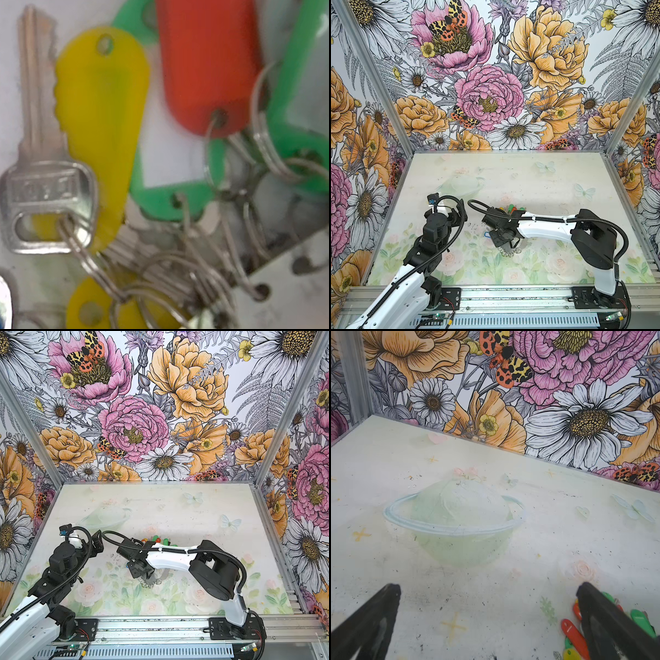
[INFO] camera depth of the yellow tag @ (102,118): 96 mm.
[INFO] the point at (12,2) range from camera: 94 mm.
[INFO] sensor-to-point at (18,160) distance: 93 mm.
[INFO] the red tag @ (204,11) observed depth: 100 mm.
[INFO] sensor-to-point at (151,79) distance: 101 mm.
